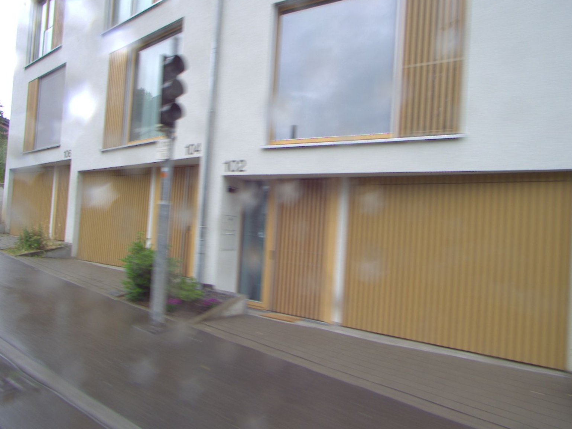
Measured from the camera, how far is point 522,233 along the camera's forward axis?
468cm

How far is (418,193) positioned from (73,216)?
9792mm

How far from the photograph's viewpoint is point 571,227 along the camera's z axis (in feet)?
14.7

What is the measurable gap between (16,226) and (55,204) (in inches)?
102

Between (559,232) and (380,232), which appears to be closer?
(559,232)

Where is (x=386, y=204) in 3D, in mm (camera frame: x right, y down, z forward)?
(1485, -134, 5534)

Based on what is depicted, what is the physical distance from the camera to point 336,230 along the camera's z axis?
5.89 meters

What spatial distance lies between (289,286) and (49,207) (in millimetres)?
9342

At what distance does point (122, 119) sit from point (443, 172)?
23.3ft

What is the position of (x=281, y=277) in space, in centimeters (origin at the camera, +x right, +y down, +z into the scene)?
(-9, 106, 631)

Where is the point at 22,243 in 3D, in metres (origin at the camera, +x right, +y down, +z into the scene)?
(-7.64, 0.80, 10.25)

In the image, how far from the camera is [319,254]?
600 centimetres

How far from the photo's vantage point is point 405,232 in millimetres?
5333

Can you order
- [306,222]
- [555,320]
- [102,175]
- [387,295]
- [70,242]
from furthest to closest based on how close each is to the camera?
[70,242] > [102,175] > [306,222] > [387,295] > [555,320]

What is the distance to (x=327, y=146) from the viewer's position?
5544 mm

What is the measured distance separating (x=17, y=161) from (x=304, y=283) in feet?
38.7

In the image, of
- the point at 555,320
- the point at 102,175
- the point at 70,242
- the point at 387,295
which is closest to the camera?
the point at 555,320

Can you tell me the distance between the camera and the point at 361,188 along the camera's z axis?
5747 mm

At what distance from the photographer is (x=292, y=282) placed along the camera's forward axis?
6193 mm

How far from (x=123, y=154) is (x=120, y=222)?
5.21ft

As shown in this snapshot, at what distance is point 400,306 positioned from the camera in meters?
5.30

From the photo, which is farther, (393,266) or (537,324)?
(393,266)
